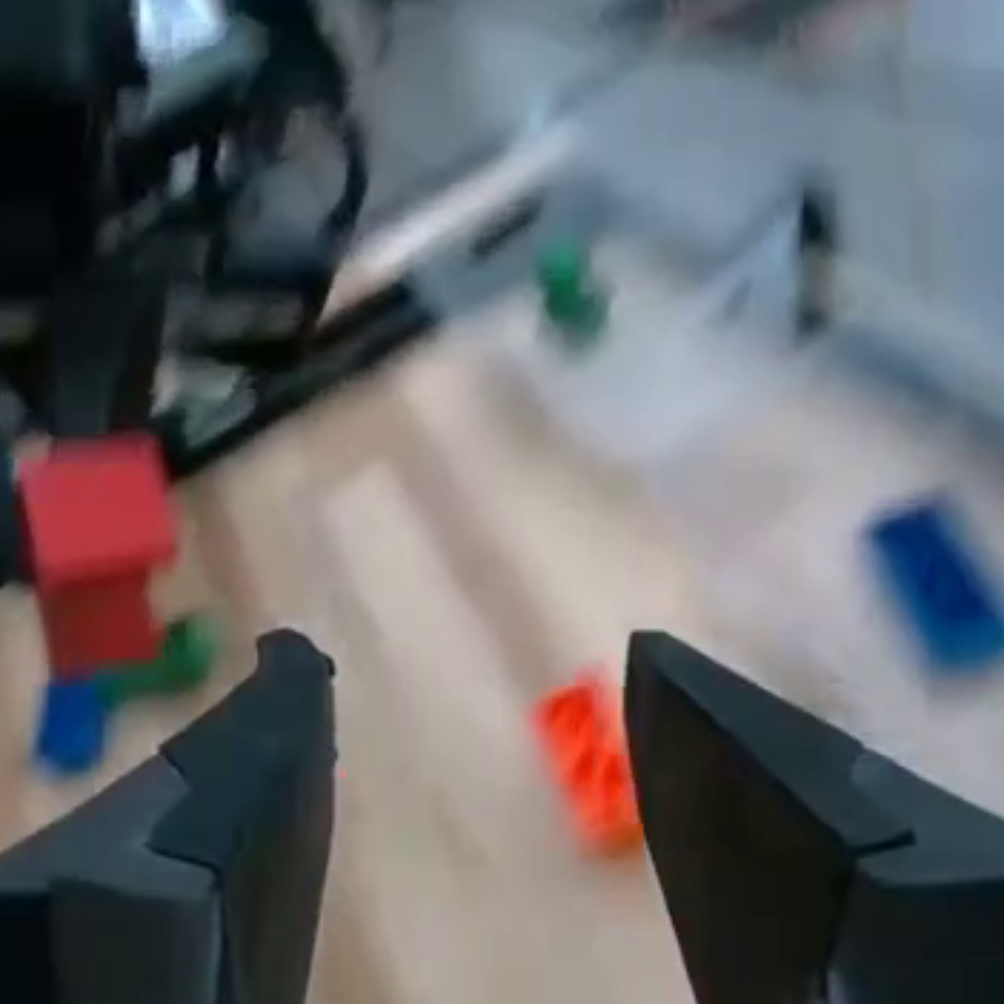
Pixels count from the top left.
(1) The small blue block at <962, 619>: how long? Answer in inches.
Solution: I make the small blue block at <962, 619> about 2.5 inches.
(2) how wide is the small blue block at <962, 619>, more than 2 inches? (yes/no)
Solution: no
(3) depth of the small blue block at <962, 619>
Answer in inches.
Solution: I'd say 12.7 inches.
